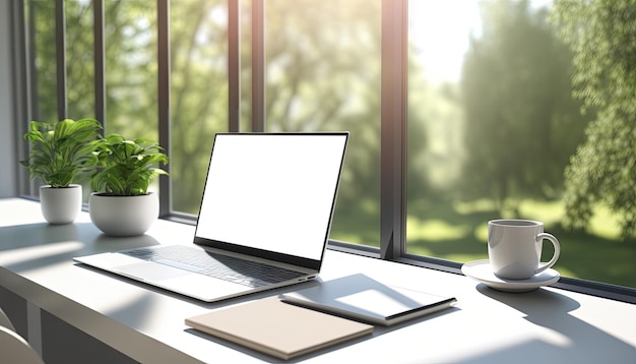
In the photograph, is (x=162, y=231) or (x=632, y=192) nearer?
(x=162, y=231)

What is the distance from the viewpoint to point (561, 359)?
28.6 inches

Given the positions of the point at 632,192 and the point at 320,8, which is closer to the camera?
the point at 632,192

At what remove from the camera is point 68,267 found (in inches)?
49.6

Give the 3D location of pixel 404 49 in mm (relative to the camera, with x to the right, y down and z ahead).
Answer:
(198, -303, 1458)

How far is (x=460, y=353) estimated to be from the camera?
746mm

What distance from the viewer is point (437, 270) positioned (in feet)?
4.23

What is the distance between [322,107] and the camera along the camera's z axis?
46.4 feet

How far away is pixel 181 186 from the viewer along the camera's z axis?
13.1 metres

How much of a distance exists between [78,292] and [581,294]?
83 cm

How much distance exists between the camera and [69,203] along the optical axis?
191 cm

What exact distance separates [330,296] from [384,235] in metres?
0.50

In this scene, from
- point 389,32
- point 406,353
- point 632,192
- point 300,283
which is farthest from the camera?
point 632,192

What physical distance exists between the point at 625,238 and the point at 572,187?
1.13 meters

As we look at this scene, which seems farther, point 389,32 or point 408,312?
point 389,32

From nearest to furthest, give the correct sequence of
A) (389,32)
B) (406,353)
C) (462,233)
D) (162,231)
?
(406,353)
(389,32)
(162,231)
(462,233)

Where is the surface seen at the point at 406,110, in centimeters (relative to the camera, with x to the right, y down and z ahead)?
(21, -17, 149)

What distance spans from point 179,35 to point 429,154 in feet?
19.7

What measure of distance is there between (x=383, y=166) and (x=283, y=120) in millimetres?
12119

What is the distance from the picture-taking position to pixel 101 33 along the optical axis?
257 cm

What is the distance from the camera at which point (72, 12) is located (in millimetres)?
10969

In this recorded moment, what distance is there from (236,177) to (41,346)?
1.07 m

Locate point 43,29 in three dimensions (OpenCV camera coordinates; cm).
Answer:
(-400, -221, 930)
